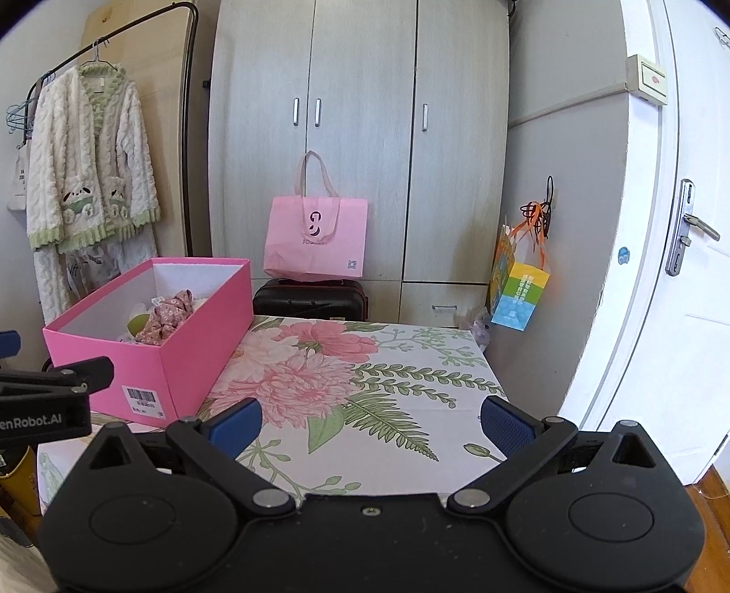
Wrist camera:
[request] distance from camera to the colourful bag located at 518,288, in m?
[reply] About 0.809 m.
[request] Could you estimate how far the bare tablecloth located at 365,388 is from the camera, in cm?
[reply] The camera is 42.2 cm from the bare tablecloth located at 365,388.
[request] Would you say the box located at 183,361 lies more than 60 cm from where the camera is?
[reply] no
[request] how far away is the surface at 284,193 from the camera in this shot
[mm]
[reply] Looks like 1066 mm.
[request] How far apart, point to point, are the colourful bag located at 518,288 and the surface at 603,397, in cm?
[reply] Close to 35.9 cm.
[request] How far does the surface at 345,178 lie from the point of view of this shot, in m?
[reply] That's 1.060 m.
